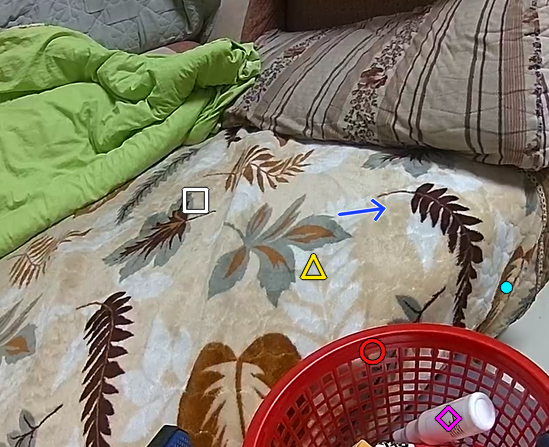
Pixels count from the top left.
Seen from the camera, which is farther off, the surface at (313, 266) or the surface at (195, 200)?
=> The more distant is the surface at (195, 200).
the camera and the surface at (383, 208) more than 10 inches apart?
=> yes
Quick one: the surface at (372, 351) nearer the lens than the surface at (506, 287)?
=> yes
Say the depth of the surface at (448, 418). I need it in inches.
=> 9.8 inches from the camera.
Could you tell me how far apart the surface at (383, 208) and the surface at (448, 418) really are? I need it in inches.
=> Straight line: 9.2 inches.
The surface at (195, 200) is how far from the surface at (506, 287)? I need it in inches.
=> I'd say 16.9 inches.
